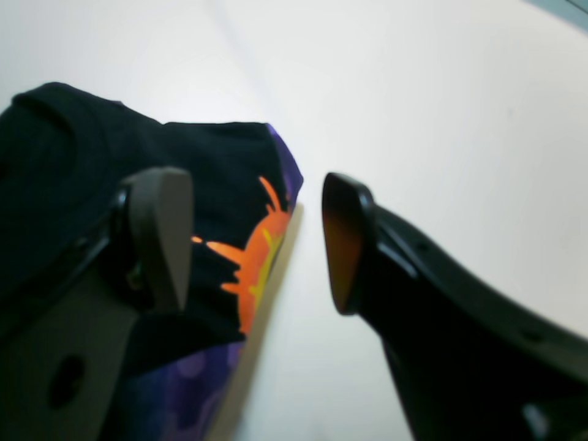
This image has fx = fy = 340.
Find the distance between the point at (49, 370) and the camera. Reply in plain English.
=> The point at (49, 370) sits 5.6 cm from the camera.
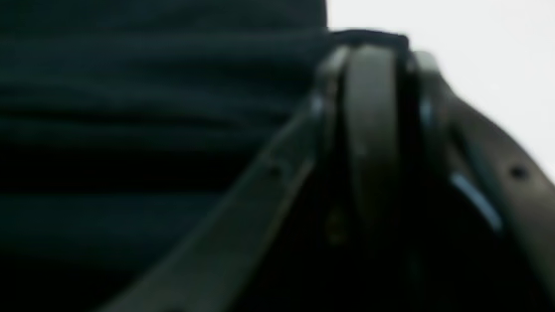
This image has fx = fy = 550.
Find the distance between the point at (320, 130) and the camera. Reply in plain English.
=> The point at (320, 130) sits 9.7 cm from the camera.
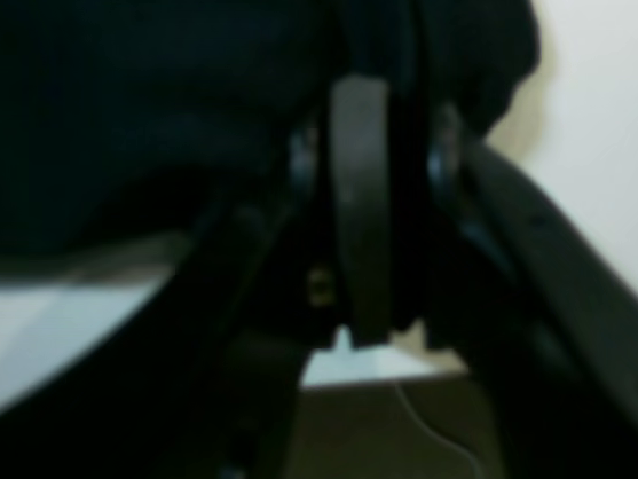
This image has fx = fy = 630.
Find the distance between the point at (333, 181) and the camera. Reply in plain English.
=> The point at (333, 181) sits 10.0 cm from the camera.
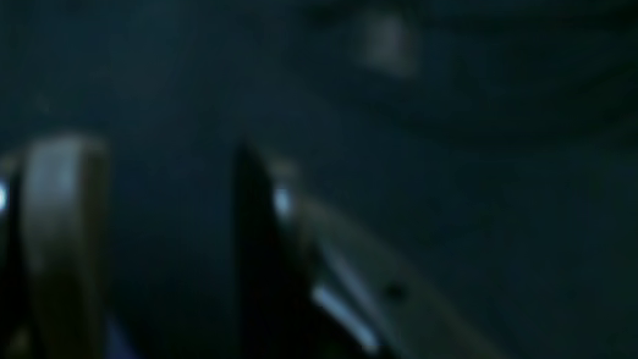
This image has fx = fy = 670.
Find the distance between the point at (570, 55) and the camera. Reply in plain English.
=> The point at (570, 55) sits 24.9 cm from the camera.
